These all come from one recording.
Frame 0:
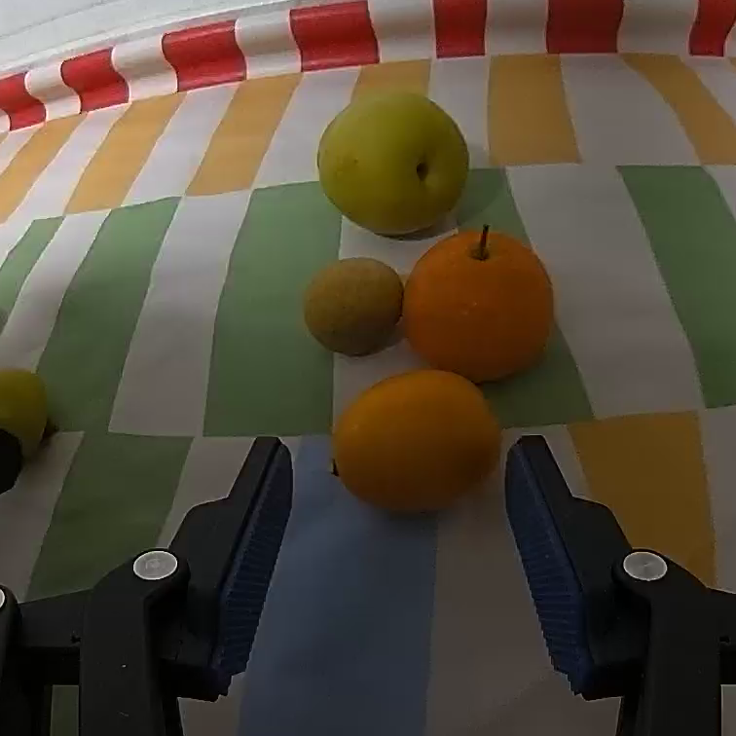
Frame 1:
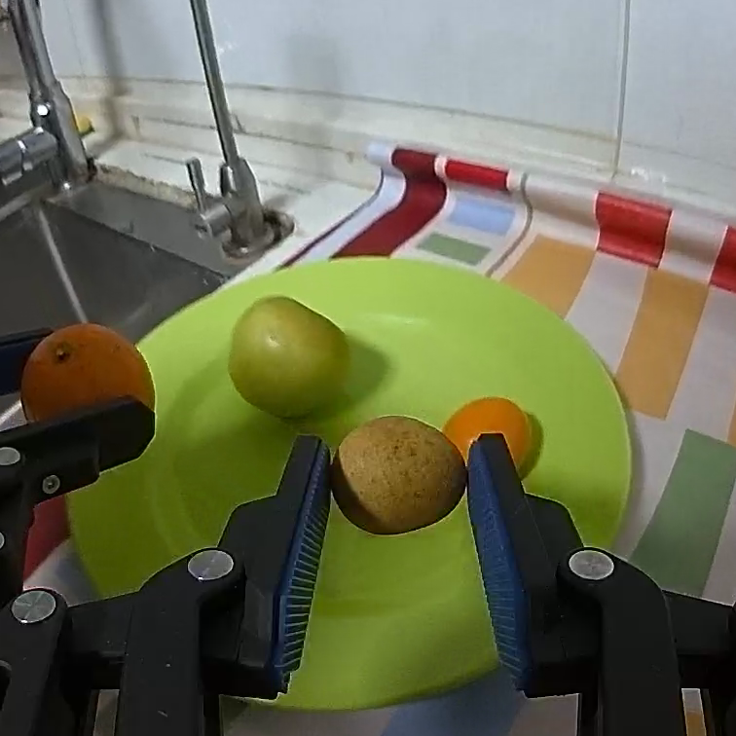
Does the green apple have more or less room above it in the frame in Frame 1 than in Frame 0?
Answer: More
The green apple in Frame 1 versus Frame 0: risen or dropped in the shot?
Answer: Dropped
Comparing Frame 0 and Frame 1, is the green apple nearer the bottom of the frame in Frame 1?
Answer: Yes
